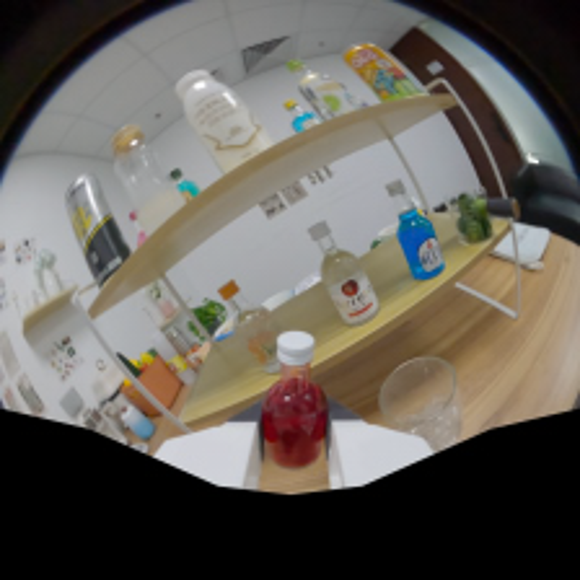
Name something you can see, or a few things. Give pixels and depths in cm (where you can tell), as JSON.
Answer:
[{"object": "orange cap", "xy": [229, 288], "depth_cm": 19.7}, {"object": "empty clear glass", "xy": [418, 397]}, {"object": "dark bottle", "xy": [97, 231]}, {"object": "white bottle", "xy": [213, 117], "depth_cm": 13.6}, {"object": "clear jar", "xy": [135, 174]}, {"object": "wooden shelf", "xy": [278, 161], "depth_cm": 15.0}]

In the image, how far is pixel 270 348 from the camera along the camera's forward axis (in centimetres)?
20.0

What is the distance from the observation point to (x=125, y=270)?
0.16 meters

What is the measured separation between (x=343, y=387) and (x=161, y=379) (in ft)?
1.96

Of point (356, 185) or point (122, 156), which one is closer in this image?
point (122, 156)

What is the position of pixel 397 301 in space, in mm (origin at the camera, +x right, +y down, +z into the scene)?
(102, 10, 199)

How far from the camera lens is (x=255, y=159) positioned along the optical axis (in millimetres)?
139

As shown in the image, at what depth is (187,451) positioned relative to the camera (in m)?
0.06

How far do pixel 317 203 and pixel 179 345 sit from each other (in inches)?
65.15

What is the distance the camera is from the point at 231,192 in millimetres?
160

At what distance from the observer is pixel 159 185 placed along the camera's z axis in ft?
0.53

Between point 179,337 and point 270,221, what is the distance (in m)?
1.47

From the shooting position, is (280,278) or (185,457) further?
(280,278)

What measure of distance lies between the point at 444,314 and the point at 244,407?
0.36 meters

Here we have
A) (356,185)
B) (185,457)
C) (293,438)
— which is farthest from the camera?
(356,185)

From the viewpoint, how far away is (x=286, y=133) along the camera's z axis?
1.67 metres

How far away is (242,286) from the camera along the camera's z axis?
2.04 m

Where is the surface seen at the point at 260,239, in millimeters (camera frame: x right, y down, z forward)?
(-262, -457, 1935)
